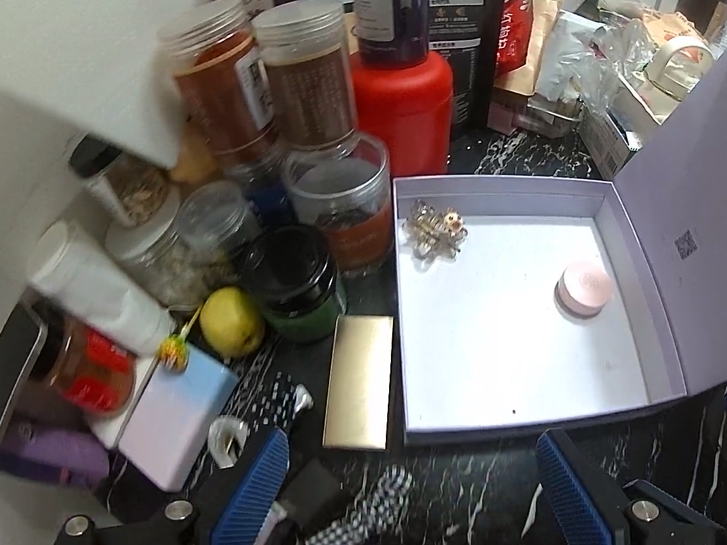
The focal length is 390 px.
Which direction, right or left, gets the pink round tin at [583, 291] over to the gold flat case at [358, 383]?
left

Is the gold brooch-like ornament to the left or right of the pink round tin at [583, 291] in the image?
left

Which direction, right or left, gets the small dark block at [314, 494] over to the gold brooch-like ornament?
right

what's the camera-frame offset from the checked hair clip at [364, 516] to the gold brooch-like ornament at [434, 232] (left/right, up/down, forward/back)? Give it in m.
right 0.053 metres / up 0.213 metres / forward 0.100 metres

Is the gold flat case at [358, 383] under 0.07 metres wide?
yes

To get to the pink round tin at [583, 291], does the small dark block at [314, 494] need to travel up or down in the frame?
up

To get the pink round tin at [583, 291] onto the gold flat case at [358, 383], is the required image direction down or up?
down

